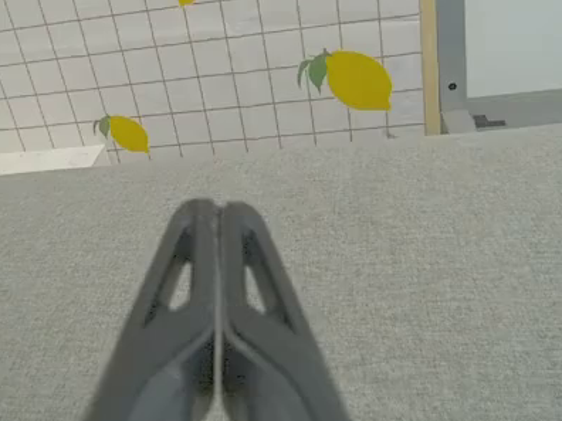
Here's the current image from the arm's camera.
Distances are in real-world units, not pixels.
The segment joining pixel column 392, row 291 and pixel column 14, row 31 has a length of 78 centimeters.
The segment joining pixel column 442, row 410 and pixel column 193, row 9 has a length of 72 centimeters.
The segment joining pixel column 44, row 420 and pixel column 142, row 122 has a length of 75 centimeters.
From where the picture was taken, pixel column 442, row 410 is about 25 centimeters away.
